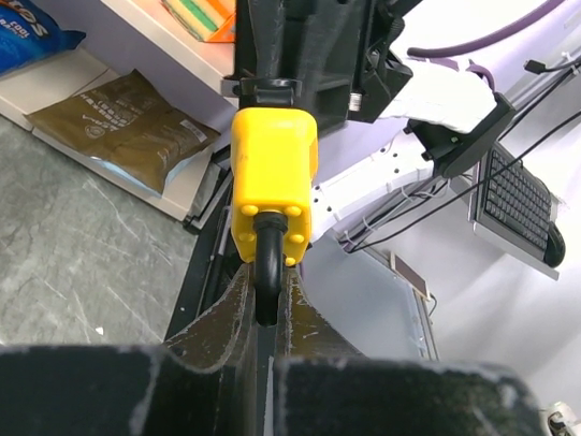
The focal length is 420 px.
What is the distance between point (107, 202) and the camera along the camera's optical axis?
576mm

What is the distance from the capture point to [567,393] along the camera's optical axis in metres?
1.510

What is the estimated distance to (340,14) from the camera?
18.5cm

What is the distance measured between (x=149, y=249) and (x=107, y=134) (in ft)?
0.563

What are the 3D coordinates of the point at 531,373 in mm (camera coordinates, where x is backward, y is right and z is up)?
(-1438, 837, -540)

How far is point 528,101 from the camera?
72.0 centimetres

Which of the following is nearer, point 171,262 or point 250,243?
point 250,243

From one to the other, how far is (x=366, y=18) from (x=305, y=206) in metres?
0.146

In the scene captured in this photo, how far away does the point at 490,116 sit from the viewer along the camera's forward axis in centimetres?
49.4

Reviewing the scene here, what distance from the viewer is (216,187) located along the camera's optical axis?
76.3 cm

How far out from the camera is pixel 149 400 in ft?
0.111

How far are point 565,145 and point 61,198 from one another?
3.199ft

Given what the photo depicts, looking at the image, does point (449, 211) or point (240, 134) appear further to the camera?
point (449, 211)

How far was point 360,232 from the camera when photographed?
93.1cm

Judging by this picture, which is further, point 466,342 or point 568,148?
point 466,342

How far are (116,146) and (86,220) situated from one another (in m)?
0.111

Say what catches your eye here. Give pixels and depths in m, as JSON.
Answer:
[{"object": "black shackle", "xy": [269, 273], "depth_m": 0.117}]

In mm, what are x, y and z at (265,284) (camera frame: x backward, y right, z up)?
(-115, -7, -18)
